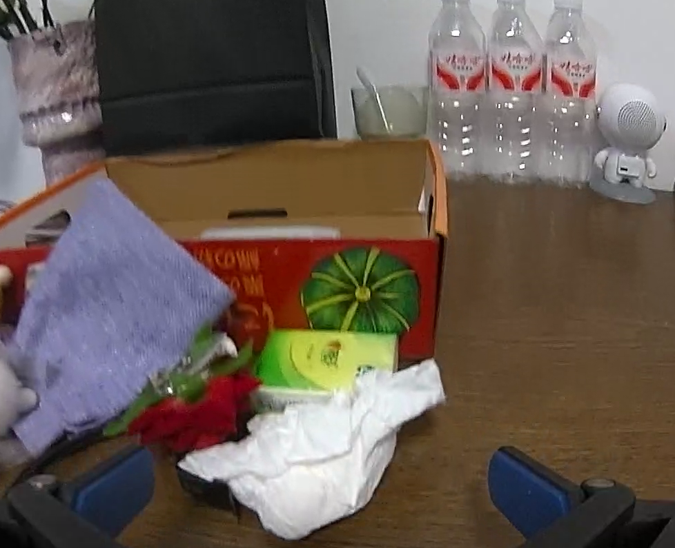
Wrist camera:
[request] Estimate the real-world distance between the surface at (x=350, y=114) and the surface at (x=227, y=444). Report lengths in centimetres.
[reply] 49.3cm
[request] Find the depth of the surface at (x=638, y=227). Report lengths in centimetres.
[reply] 44.6cm
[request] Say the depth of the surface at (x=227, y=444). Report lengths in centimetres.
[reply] 19.7cm
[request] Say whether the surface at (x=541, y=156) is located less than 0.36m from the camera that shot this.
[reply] no
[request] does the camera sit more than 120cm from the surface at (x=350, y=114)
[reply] no
